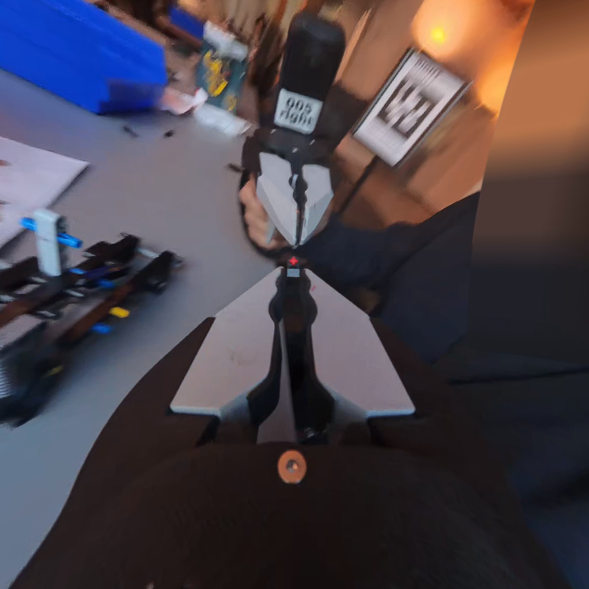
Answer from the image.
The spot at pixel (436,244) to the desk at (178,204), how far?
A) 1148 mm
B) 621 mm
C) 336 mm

C

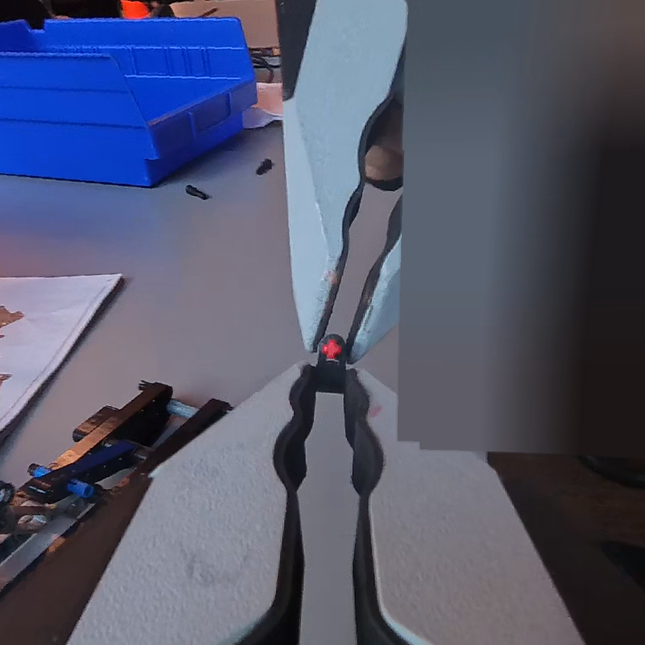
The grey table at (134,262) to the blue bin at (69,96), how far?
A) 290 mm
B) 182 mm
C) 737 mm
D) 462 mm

B

